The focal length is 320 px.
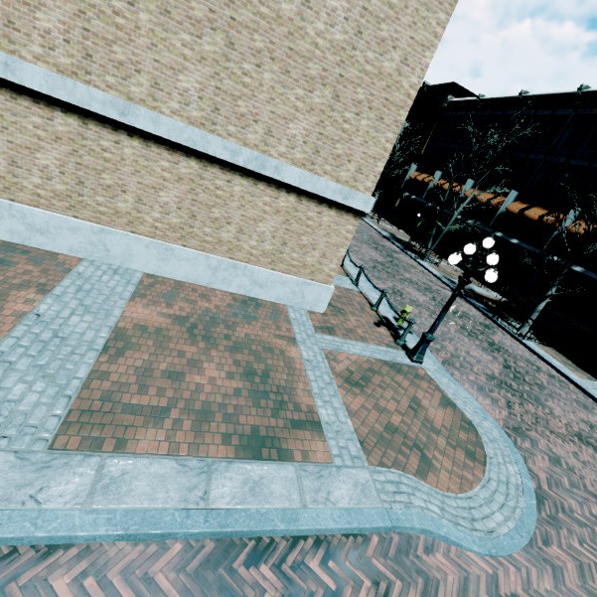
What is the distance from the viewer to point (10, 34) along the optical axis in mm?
5661

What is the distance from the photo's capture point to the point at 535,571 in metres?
4.58

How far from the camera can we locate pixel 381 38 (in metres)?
6.62

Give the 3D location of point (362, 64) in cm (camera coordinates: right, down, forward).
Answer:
(135, -492, 677)

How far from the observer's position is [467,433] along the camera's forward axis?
6.97 metres

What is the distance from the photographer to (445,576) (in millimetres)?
4076

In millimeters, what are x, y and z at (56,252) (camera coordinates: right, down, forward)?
(-5490, -1027, 7355)

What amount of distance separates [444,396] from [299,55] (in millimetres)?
8341

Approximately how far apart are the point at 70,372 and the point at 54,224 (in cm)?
412

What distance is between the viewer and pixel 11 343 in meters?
4.78

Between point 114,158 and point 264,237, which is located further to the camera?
point 264,237

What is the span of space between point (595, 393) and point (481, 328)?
177 inches

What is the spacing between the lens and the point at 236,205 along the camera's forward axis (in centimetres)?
769

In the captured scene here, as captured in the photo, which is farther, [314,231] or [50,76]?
[314,231]

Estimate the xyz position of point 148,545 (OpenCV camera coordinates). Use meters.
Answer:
(-1.57, 2.61, 3.33)

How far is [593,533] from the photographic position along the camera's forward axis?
5.65 m

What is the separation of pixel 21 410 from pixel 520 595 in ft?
22.9

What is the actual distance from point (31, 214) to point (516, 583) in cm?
1080

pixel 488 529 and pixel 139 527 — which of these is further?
pixel 488 529

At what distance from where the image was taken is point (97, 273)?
282 inches

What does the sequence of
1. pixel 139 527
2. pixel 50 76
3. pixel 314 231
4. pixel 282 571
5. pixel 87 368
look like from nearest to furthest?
pixel 139 527 < pixel 282 571 < pixel 87 368 < pixel 50 76 < pixel 314 231

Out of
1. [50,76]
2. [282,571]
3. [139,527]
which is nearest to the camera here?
[139,527]

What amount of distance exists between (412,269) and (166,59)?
17.3 m
